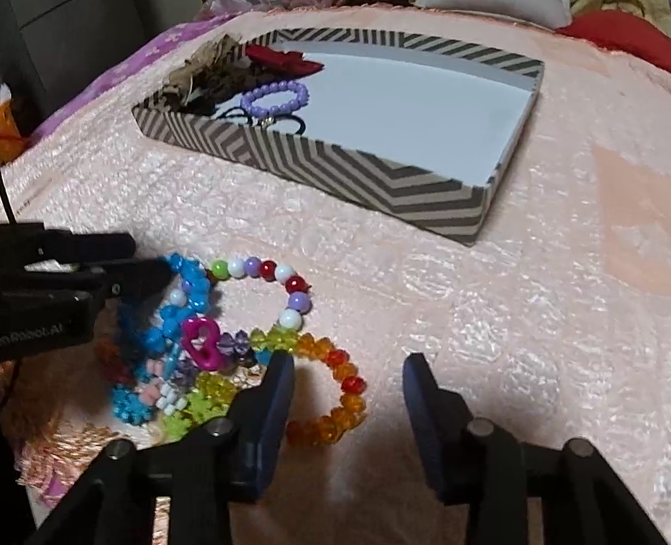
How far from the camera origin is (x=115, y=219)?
22.3cm

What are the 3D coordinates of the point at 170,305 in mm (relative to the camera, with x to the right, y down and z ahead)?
(-83, 16, 159)

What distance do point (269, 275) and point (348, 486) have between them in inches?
3.99

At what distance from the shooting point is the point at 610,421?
0.324ft

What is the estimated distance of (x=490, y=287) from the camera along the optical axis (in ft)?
0.48

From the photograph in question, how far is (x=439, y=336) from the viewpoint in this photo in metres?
0.14

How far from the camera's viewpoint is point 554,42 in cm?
37.1

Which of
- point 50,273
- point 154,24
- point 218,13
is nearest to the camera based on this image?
point 50,273

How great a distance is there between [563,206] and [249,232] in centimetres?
18.5

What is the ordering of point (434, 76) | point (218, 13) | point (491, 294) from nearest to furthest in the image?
point (491, 294), point (434, 76), point (218, 13)

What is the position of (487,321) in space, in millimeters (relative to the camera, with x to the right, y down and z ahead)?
(65, 21, 137)

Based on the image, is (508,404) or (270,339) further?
(270,339)

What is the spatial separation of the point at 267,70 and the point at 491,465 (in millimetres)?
363

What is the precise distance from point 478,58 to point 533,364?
28.9cm

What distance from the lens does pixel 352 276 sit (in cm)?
16.2

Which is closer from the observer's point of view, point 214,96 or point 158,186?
point 158,186

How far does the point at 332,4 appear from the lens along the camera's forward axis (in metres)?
0.74

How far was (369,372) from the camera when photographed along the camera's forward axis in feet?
0.43

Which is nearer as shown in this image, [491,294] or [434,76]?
[491,294]

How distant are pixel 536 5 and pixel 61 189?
1.00 m

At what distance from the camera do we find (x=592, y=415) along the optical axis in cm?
10.3

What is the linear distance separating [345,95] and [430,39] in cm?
11.6

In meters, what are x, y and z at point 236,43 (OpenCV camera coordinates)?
(-0.114, -0.261, 0.321)
